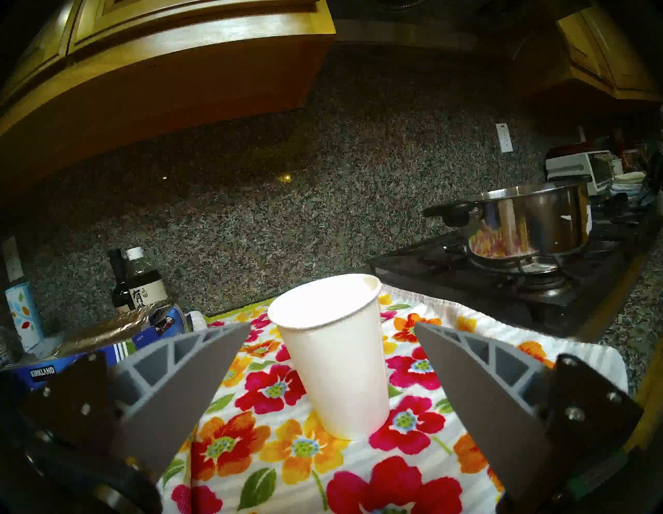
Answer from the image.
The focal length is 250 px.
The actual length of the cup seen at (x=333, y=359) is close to 125 mm.
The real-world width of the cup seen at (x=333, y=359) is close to 64 mm.
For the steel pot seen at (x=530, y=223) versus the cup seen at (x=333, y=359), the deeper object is the steel pot.
